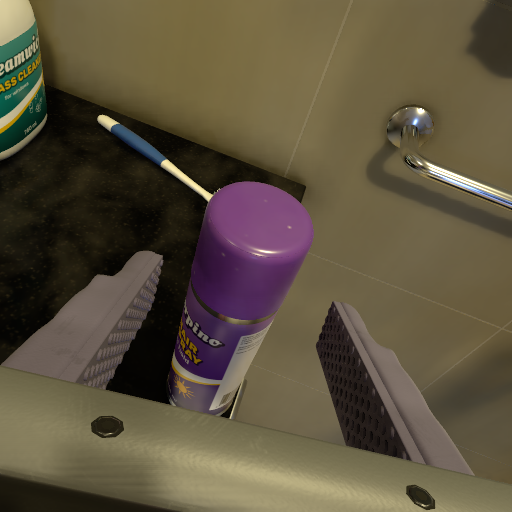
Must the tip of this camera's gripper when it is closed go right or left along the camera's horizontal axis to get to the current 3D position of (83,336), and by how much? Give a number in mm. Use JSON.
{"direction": "left", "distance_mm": 36}

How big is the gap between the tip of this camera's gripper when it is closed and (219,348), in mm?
36

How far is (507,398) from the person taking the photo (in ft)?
2.128

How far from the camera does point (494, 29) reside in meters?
0.336

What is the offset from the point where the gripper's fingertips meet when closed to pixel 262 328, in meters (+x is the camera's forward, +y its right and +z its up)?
(0.018, 0.009, -0.014)

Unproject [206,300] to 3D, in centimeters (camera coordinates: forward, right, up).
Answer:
(18.7, -2.2, -2.0)

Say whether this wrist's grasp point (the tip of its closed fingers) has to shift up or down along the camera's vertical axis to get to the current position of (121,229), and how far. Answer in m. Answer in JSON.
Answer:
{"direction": "up", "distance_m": 0.043}

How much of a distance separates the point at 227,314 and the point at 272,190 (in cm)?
5.7

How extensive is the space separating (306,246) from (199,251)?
45 millimetres

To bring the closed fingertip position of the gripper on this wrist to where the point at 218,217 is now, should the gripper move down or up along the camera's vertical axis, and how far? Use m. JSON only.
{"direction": "up", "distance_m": 0.035}

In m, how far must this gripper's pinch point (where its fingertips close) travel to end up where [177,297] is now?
0.160

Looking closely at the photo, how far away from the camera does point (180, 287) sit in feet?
1.120

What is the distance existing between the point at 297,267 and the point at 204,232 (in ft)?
0.132

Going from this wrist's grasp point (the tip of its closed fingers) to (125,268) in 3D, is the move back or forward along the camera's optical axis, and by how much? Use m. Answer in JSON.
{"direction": "back", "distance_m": 0.031}

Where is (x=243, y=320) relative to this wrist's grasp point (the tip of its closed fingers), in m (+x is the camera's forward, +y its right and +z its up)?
(0.006, 0.000, -0.009)

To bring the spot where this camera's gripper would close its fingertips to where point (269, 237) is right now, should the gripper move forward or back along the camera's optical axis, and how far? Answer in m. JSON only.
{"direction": "back", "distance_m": 0.020}

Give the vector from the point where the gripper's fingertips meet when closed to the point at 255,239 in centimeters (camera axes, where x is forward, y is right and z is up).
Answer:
(-2.3, 0.6, 2.7)

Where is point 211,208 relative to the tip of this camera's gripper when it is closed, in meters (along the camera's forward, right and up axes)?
(-0.016, -0.012, 0.039)

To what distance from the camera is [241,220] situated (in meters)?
0.166

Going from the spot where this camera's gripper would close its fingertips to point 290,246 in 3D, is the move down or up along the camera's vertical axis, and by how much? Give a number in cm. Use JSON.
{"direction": "up", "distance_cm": 2.4}
